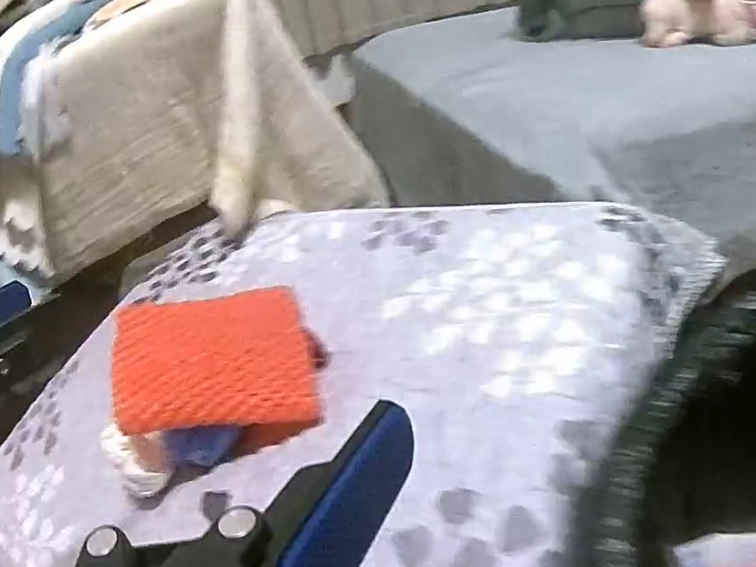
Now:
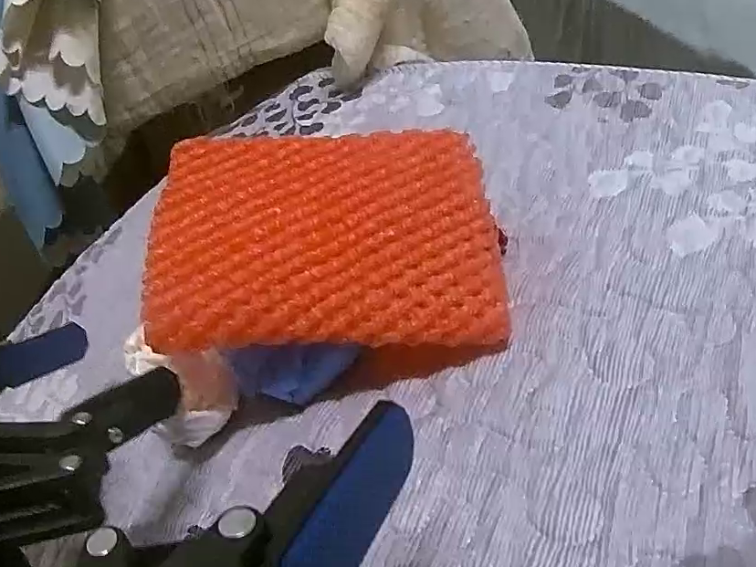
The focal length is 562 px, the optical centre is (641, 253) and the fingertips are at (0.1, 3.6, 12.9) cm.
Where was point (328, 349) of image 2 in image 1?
[220, 429]
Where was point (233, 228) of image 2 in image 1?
[160, 361]
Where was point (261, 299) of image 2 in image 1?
[178, 401]
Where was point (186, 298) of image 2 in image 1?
[137, 403]
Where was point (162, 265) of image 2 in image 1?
[121, 385]
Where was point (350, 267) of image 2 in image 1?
[227, 380]
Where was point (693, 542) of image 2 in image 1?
[405, 524]
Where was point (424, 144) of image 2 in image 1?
[265, 298]
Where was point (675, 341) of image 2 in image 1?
[416, 410]
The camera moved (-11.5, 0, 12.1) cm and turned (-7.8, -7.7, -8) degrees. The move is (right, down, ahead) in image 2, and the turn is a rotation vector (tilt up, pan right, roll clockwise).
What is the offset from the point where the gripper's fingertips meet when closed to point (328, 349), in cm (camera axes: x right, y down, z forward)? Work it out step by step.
Same point in image 1: (220, 429)
Lens distortion: too large to triangulate
Estimated depth ≈ 18.6 cm
Right of the camera ≈ -11.8 cm
Down from the camera ≈ 3.6 cm
From the fingertips = (right, down, depth) − fingertips = (-11.8, 3.6, 18.6) − (0.1, 3.6, 12.9) = (-11.9, 0.0, 5.7) cm
If I closed now, would that point be between the fingertips? no
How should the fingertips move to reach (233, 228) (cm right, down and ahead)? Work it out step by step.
Same point in image 1: (160, 361)
Lens distortion: too large to triangulate
Estimated depth ≈ 16.4 cm
Right of the camera ≈ -14.8 cm
Down from the camera ≈ -0.9 cm
From the fingertips = (right, down, depth) − fingertips = (-14.8, -0.9, 16.4) − (0.1, 3.6, 12.9) = (-14.9, -4.5, 3.5) cm
If I closed now, would that point be between the fingertips? no
